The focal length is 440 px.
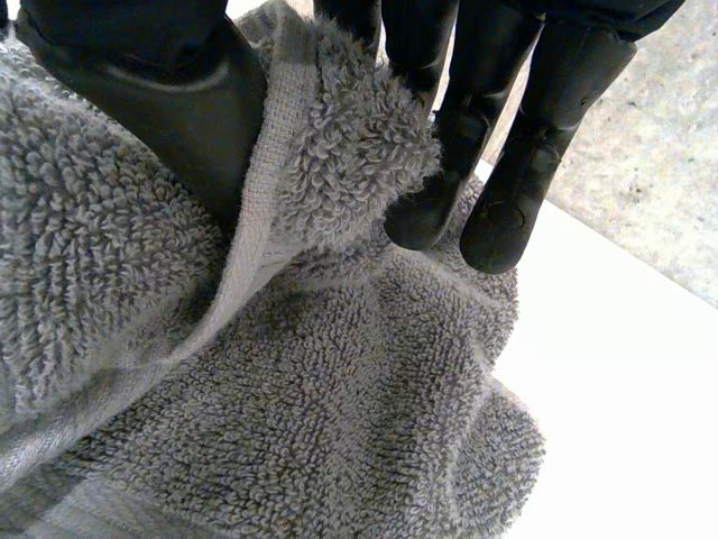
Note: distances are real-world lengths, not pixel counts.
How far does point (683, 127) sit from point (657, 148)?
1.41 inches

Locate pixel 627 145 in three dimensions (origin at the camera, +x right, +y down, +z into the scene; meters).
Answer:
(0.377, -0.166, 0.606)

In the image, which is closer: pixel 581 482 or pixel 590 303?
pixel 581 482

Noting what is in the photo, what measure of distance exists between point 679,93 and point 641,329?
317 millimetres

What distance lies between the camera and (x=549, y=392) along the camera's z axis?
14.90 inches

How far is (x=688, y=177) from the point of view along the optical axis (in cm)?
57.4

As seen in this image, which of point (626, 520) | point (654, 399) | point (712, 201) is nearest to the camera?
point (626, 520)

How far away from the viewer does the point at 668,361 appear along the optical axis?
0.46 meters

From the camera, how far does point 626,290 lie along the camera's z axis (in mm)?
541

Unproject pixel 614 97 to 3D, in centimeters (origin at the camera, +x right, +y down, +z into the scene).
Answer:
(35.7, -23.2, 60.3)

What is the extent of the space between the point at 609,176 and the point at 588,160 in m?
0.04

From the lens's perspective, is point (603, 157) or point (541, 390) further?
point (603, 157)

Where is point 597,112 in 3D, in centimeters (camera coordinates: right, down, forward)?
(34.2, -21.6, 61.9)

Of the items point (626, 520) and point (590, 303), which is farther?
point (590, 303)

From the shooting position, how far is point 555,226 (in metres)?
0.61

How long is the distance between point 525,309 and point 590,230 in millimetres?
267

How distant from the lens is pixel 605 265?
57.1cm

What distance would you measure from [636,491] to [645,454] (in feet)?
0.14

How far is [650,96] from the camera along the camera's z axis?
58.0cm

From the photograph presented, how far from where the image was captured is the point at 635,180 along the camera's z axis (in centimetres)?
60.9

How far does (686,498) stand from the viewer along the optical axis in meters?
0.35

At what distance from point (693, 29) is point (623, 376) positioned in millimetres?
446

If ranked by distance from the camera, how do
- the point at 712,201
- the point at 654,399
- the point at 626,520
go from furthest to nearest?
1. the point at 712,201
2. the point at 654,399
3. the point at 626,520
